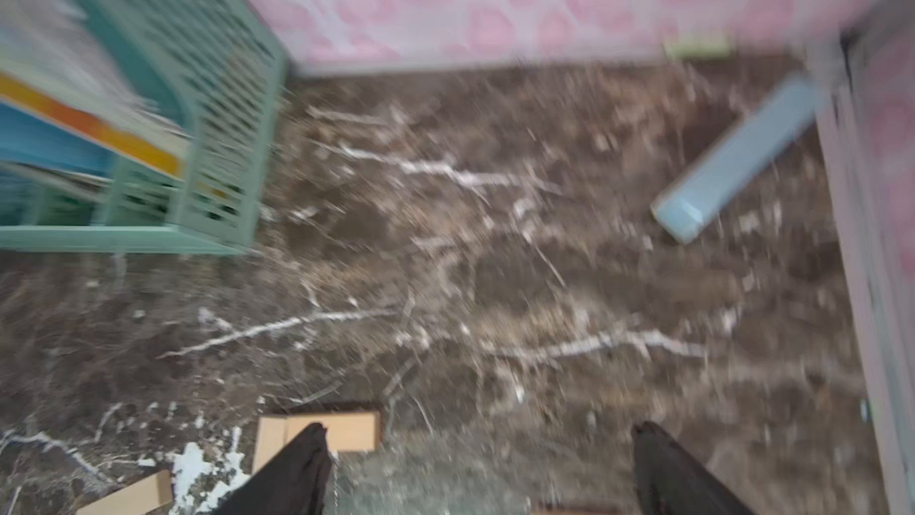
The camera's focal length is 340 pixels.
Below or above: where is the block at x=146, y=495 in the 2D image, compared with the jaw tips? below
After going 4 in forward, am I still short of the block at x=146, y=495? yes
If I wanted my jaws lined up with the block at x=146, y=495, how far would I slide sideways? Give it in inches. 13.0 to the left
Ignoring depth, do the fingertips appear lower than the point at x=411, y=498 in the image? no
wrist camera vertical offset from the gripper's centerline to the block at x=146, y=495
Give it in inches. 10.4 down
